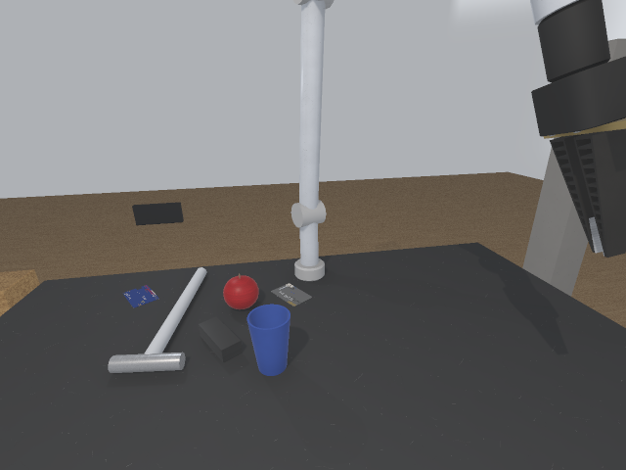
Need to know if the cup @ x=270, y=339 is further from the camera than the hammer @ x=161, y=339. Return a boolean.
false
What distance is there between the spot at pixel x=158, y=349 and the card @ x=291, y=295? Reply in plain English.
I'd say 28.8 centimeters.
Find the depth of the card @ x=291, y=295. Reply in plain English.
73.1 centimeters.
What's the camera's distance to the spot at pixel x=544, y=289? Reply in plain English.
Looks like 73.8 centimeters.
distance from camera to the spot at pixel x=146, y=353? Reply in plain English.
Around 52.4 centimeters.
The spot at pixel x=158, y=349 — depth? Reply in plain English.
About 54.2 centimeters from the camera.
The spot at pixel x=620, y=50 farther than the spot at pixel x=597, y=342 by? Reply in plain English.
It's 51.6 centimeters farther away.
